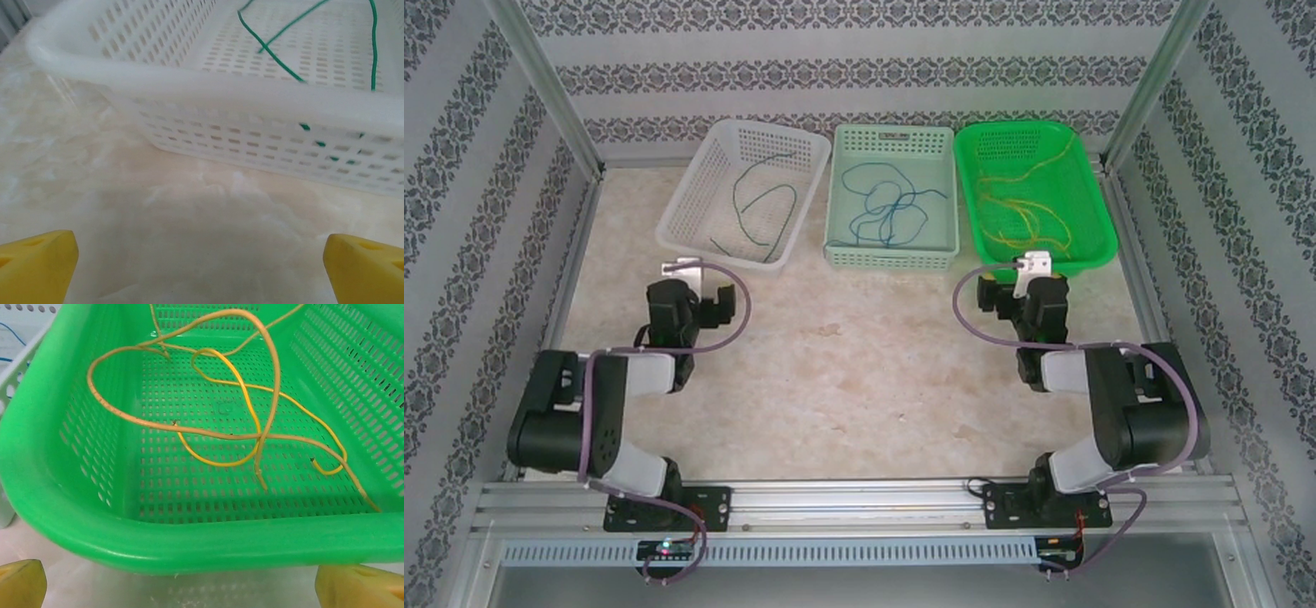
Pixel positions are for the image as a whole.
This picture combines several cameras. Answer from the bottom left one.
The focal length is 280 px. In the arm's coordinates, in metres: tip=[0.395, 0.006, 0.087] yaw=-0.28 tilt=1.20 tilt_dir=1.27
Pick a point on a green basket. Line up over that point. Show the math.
Green basket: at (166, 543)
Spot straight below the gripper: (182, 573)
Offset right in the image: about -0.005 m
Offset up in the image: about 0.003 m
Image right, in the arm's axes = (cos(yaw), sin(yaw)) = (cos(-0.28), sin(-0.28)) = (0.961, -0.276)
Image up, in the arm's axes = (-sin(yaw), cos(yaw)) = (0.276, 0.961)
Move = offset right * image right + offset up * image up = -0.005 * (0.961, -0.276) + 0.003 * (0.276, 0.961) = (-0.004, 0.004) m
Goal = tip + move = (0.395, 0.006) + (-0.004, 0.004) = (0.391, 0.010) m
Length of the move = sqrt((-0.004)^2 + 0.004^2) = 0.006 m
Lined up already (within 0.02 m)? 0.006 < 0.02, so yes
